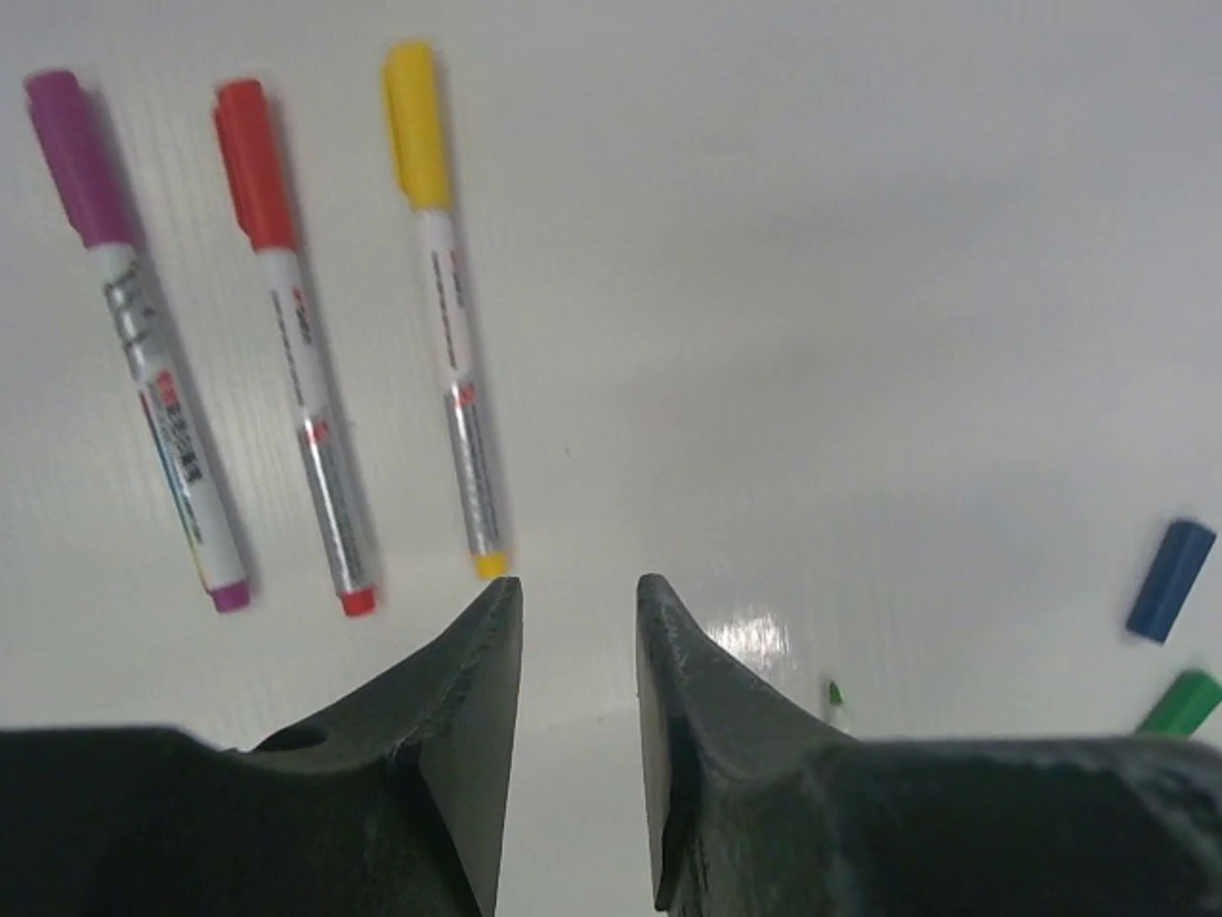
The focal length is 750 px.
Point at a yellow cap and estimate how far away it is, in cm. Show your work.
Location: (409, 75)
Edges: (404, 42), (425, 207)
Size in the image = √((425 - 404)² + (207 - 42)²) = 166 px
Real size ≈ 4.1 cm
Distance from the camera = focal length · real size / size in the image = 750 · 4.1 / 166 = 18.5 cm
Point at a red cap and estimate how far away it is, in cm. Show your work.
Location: (243, 125)
Edges: (234, 83), (270, 247)
Size in the image = √((270 - 234)² + (247 - 83)²) = 168 px
Real size ≈ 4.0 cm
Distance from the camera = focal length · real size / size in the image = 750 · 4.0 / 168 = 17.9 cm
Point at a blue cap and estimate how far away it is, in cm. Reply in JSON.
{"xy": [1186, 545], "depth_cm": 24.0}
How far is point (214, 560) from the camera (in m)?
0.198
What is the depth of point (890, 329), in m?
0.225
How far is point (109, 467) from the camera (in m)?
0.199
